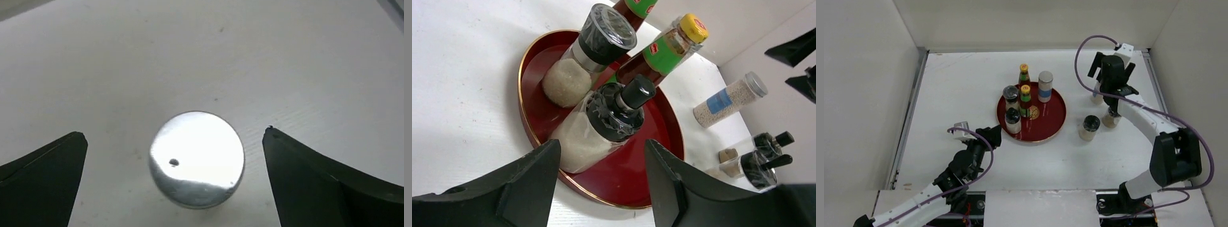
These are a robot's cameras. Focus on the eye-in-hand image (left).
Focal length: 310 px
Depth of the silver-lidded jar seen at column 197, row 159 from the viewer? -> roughly 18.4 centimeters
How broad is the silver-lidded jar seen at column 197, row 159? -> roughly 5.8 centimeters
